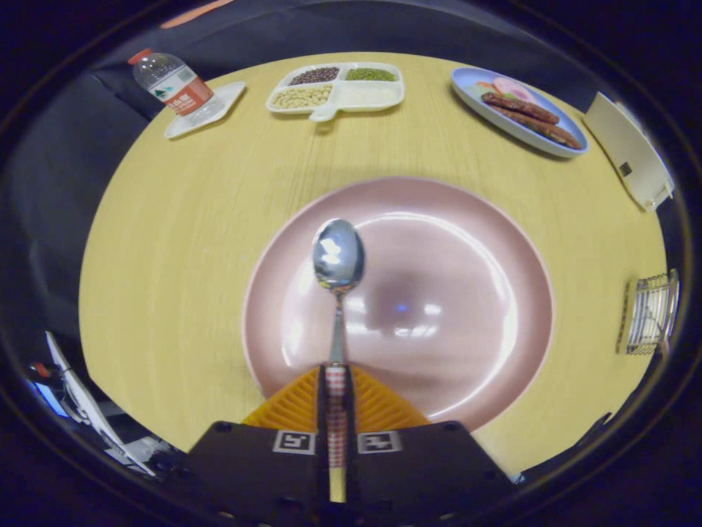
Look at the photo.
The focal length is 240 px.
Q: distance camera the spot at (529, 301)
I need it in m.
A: 0.131 m
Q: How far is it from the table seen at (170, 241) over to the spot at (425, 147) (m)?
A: 0.273 m
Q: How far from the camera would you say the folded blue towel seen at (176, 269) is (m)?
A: not in frame
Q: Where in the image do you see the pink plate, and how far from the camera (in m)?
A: (485, 241), 0.148 m
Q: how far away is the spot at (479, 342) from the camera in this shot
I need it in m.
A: 0.140 m
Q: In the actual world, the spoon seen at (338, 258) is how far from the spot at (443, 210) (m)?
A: 0.084 m
